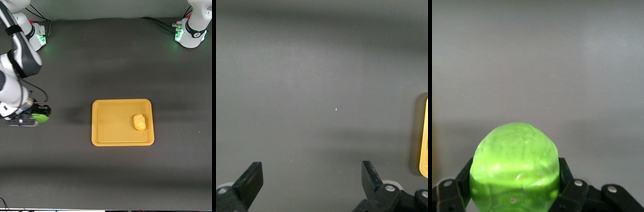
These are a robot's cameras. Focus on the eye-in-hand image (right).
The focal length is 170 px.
- Roughly how much farther back than the apple @ (514, 170) is point (441, 111) (millimeters)? Number only.
= 222
- Point (579, 173) is it farther from camera than point (527, 175)?
= Yes.
- Estimate the camera's range to point (632, 15). (Unit: millimeters) Number only.
= 329
- How much distance separates the camera from point (464, 188) (millimeters)? Number only.
= 122
- If I'm looking through this camera, how far away is point (575, 49) (millimeters)? Number only.
= 332
- Is it more than 750 millimeters from the camera to point (629, 43)?
= No.
- dist point (632, 15) to the apple @ (514, 170) (millimeters)? Number only.
= 358
